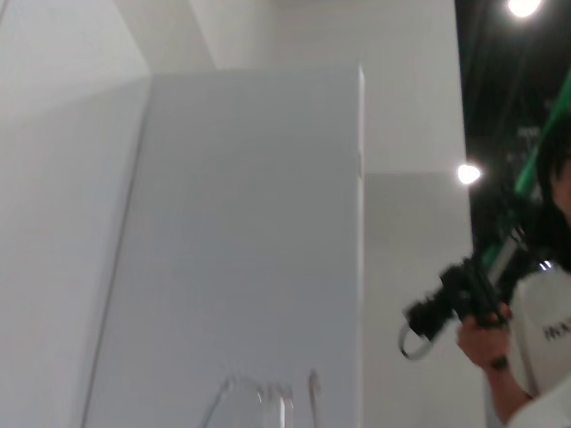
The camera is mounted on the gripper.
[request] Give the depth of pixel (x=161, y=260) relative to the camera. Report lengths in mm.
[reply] about 917 mm
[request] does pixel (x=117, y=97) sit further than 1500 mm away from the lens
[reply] no
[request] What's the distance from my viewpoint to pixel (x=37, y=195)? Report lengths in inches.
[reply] about 28.4 in
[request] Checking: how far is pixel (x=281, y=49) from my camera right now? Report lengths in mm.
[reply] about 2483 mm
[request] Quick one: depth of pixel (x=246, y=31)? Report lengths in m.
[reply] about 2.063 m
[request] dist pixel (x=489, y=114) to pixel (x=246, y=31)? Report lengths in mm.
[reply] about 3151 mm
